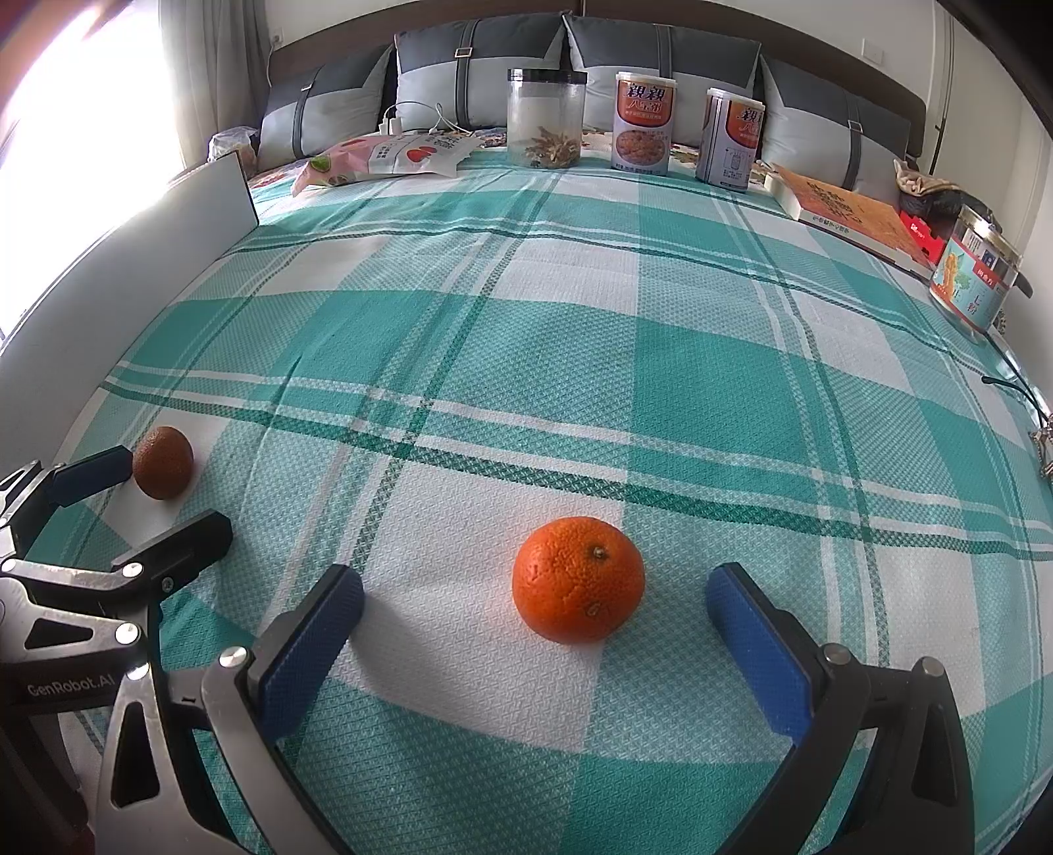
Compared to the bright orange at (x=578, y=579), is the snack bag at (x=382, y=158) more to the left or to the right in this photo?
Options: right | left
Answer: left
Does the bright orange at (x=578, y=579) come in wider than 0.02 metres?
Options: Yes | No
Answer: Yes
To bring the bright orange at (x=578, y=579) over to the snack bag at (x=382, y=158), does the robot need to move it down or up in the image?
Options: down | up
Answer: up
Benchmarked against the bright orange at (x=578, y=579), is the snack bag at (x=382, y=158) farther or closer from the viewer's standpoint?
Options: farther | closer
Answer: farther
